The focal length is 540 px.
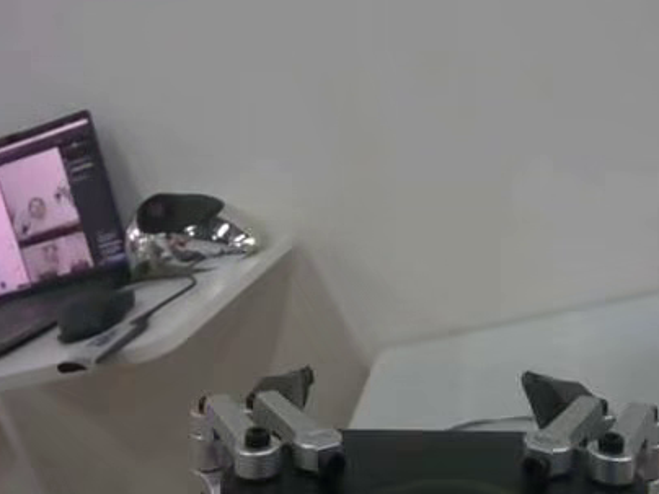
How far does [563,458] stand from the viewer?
14.9cm

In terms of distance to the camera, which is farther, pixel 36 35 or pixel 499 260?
pixel 36 35

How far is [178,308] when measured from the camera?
23.75 inches

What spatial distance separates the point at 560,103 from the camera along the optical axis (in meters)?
0.671

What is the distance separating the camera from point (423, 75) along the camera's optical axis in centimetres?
71.9

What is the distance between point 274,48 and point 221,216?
0.821 feet

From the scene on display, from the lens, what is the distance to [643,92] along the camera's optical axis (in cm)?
63.6

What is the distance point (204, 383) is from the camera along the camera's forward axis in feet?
3.159

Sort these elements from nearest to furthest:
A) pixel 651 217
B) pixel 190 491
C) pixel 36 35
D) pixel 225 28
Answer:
1. pixel 651 217
2. pixel 225 28
3. pixel 36 35
4. pixel 190 491

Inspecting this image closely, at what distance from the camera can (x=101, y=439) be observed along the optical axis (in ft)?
3.504

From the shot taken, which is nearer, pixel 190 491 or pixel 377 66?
pixel 377 66

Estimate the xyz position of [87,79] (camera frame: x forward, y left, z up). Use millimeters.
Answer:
(887, 371, 260)

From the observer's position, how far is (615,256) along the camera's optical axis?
0.692 metres

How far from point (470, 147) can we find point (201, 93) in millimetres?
406

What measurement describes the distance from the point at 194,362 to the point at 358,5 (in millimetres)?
632

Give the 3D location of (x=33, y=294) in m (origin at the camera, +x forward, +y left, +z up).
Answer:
(0.969, 0.494, -0.080)

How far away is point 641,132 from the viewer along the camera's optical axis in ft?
2.125

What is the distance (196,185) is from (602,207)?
0.602 meters

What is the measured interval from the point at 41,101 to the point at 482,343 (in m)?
0.788

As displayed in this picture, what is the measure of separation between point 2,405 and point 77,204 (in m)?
0.488

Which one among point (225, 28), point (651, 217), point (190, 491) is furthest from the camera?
point (190, 491)

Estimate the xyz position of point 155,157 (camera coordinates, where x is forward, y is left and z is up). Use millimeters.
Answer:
(882, 268, 140)

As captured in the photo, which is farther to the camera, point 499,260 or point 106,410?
point 106,410
